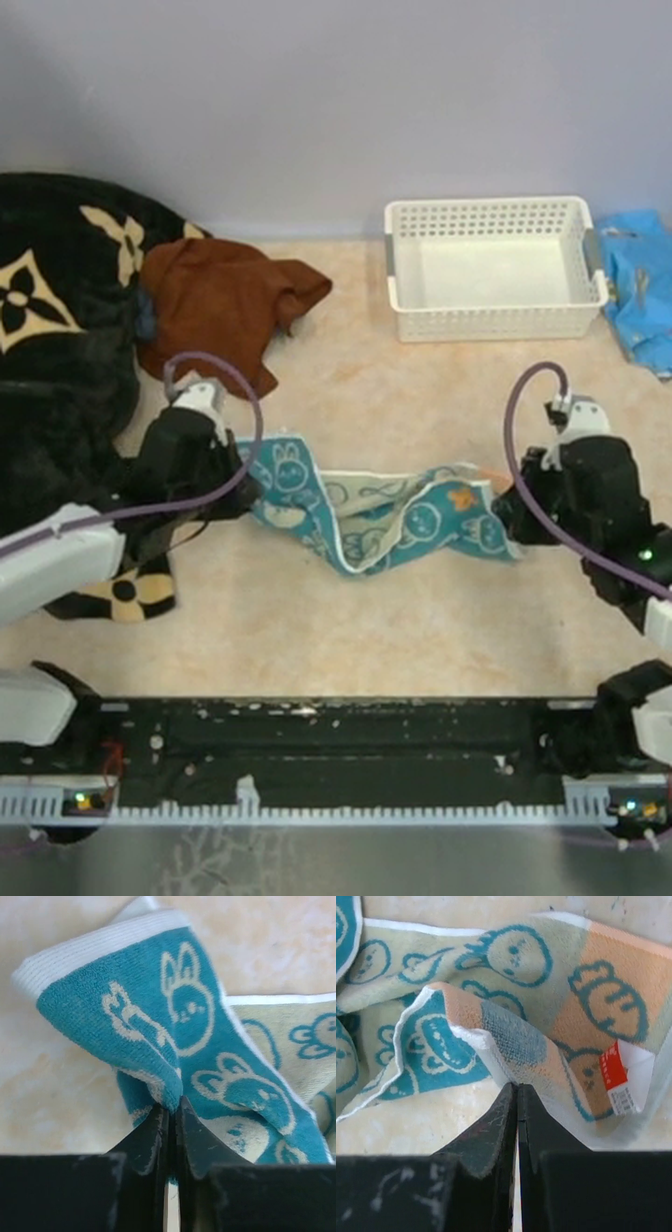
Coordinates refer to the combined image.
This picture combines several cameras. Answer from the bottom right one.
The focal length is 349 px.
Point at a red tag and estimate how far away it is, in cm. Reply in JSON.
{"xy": [614, 1068], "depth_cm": 21.9}
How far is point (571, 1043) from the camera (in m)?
0.237
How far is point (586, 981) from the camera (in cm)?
23.3
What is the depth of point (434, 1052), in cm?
24.7
